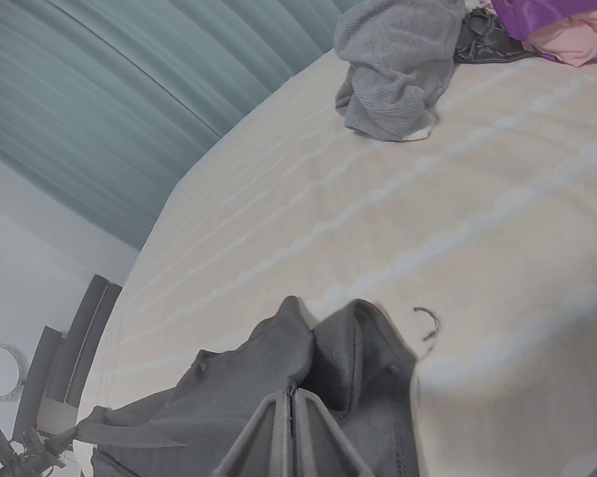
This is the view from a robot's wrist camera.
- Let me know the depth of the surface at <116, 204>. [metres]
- 1.884 metres
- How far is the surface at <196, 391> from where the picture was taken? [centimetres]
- 19.5 centimetres
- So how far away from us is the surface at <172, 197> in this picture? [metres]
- 1.199 metres
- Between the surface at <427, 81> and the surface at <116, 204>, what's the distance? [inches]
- 97.6 inches
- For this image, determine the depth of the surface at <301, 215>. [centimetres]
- 26.9 centimetres
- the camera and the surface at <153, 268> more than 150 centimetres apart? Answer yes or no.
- No
